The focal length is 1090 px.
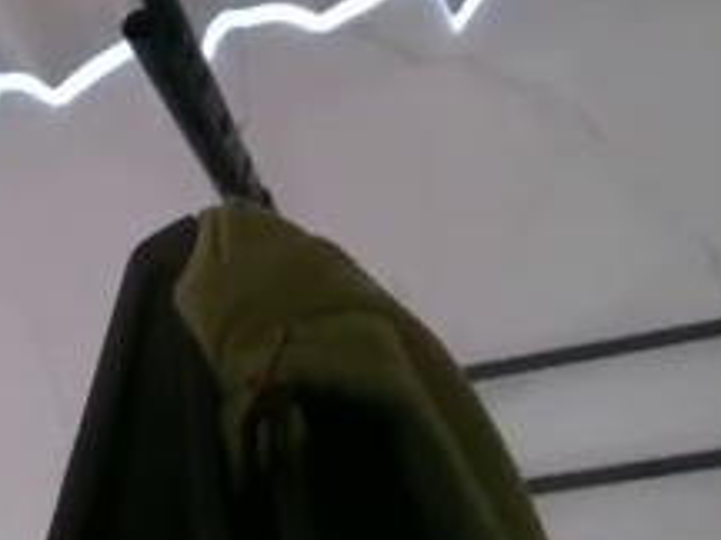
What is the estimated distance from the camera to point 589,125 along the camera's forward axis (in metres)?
1.436

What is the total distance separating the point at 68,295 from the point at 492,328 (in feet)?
1.862

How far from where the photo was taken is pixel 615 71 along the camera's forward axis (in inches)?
57.72

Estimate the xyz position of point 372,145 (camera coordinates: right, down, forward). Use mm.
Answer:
(8, -167, 1485)

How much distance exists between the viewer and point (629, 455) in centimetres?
122.7

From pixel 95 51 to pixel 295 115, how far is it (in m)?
0.339

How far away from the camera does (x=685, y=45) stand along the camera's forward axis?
1467mm

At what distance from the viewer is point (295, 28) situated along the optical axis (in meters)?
1.607

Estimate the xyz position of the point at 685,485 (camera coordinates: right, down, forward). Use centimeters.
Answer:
(32.2, 22.2, 120.2)

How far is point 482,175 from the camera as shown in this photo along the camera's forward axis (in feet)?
4.693

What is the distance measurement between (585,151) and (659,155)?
0.082m

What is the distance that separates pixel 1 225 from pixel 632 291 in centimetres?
86.1

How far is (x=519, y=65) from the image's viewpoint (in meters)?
1.499

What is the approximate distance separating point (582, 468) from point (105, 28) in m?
0.894

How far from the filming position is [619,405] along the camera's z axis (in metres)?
1.255

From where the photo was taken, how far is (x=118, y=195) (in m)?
1.529

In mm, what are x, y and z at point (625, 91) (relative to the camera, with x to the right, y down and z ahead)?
(317, -222, 1449)

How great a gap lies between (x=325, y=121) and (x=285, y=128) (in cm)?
5.6
